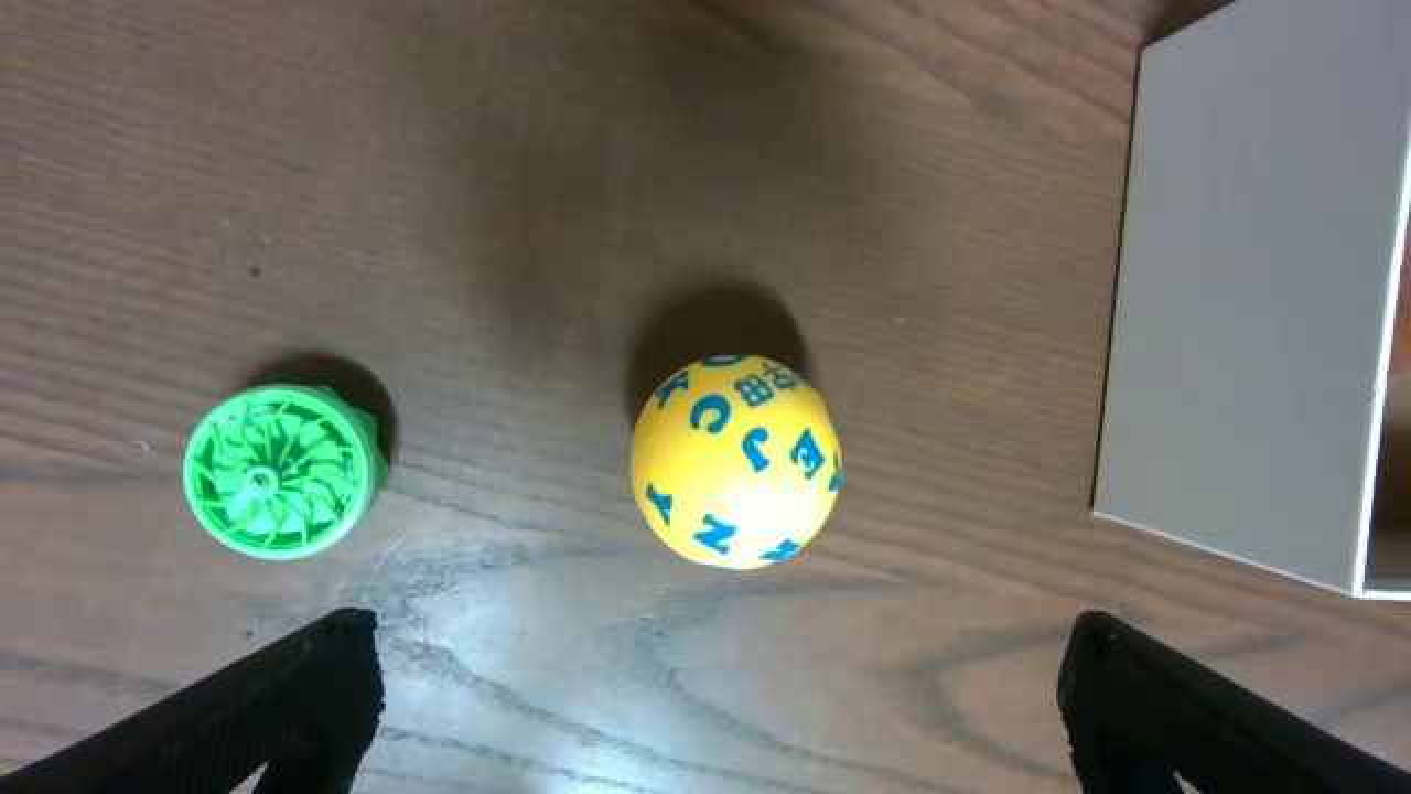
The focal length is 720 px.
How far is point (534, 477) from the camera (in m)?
0.247
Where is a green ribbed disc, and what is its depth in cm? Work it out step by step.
Pixel: (283, 468)
Endpoints: (285, 384), (285, 559)
Size in the image = 559 - 384 = 175 px
Actual size ≈ 5.2 cm
Depth = focal length · actual size / size in the image = 720 · 5.2 / 175 = 21.4 cm
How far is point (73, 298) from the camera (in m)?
0.217
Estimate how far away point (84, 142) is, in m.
0.215
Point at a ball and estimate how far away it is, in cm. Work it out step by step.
Pixel: (733, 462)
Endpoints: (723, 357), (749, 567)
Size in the image = √((749 - 723)² + (567 - 357)²) = 212 px
Actual size ≈ 6.1 cm
Depth = focal length · actual size / size in the image = 720 · 6.1 / 212 = 20.7 cm
